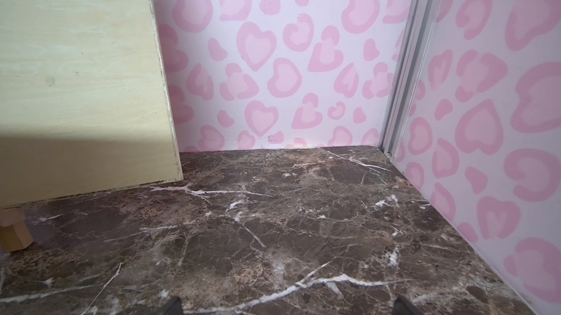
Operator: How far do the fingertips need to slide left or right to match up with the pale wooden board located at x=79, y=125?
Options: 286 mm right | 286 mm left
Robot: 286 mm left
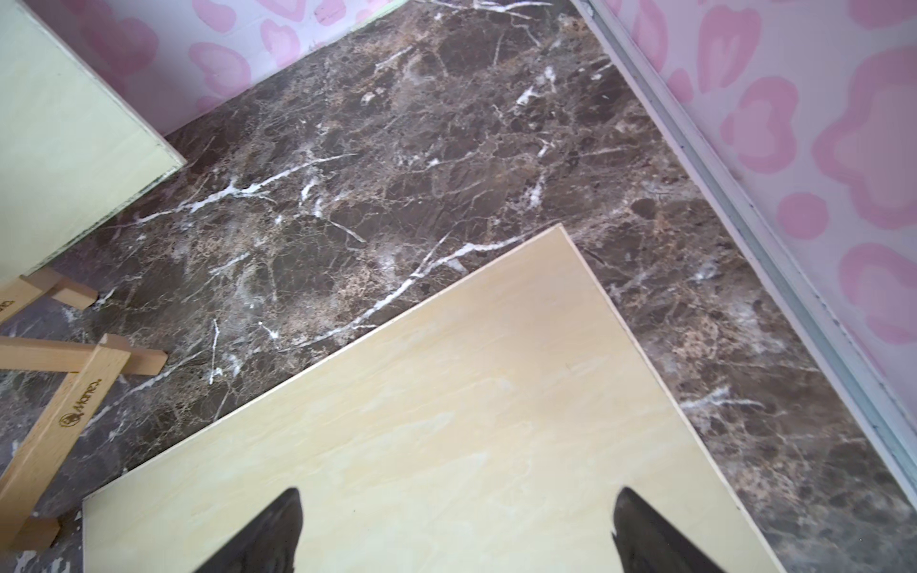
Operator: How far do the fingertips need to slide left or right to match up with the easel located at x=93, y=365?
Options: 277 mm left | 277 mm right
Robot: 277 mm left
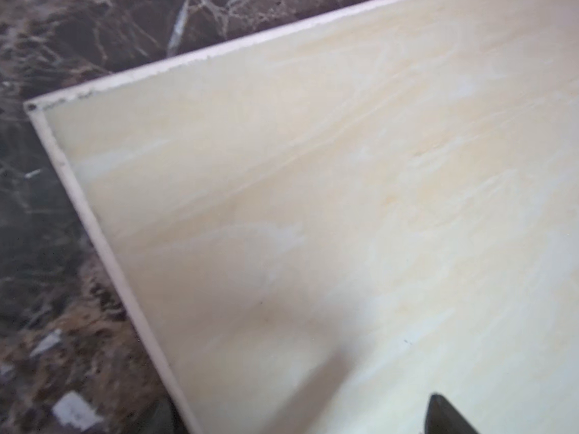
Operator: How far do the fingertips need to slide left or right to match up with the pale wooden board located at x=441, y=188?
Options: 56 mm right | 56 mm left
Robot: 56 mm right
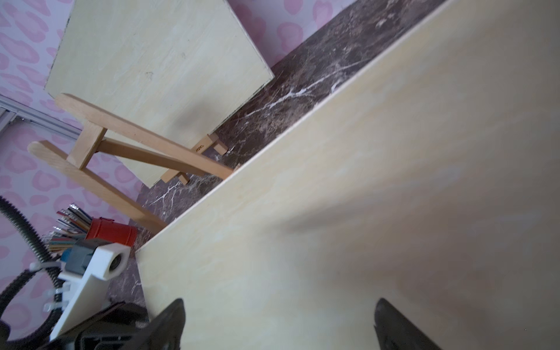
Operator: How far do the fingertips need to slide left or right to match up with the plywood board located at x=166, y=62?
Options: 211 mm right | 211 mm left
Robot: 211 mm left
